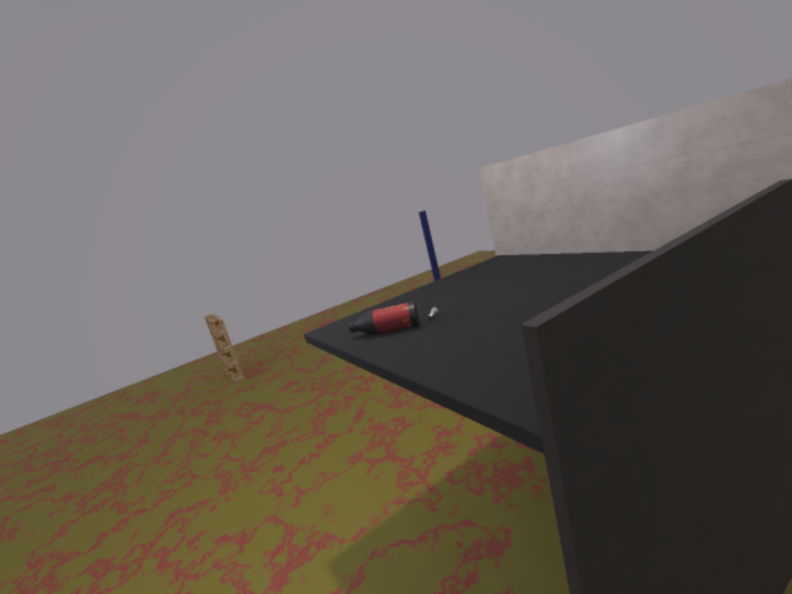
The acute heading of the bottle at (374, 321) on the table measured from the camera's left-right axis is 6°.
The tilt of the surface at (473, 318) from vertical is 90°.
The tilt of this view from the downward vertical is 77°.
